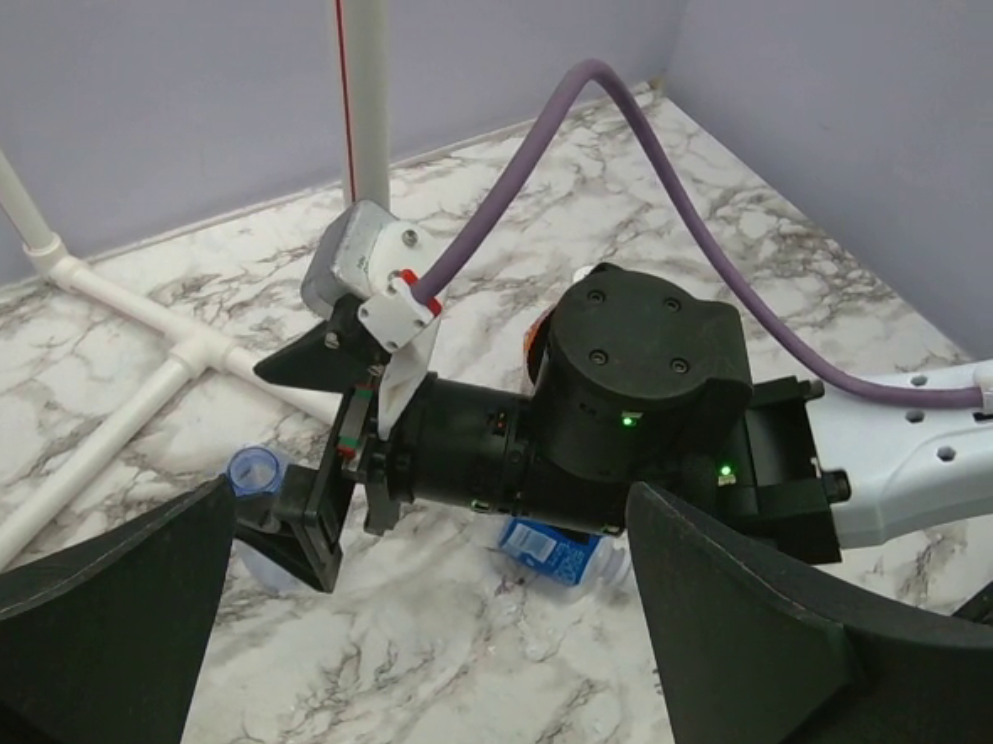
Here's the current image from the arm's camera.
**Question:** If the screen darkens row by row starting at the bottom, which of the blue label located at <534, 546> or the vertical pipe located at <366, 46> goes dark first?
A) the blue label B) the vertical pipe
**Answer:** A

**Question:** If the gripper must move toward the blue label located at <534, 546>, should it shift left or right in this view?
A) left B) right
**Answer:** B

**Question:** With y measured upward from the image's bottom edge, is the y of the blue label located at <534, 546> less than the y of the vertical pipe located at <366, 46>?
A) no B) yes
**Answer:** B

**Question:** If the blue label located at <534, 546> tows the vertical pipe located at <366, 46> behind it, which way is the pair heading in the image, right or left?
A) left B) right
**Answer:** B

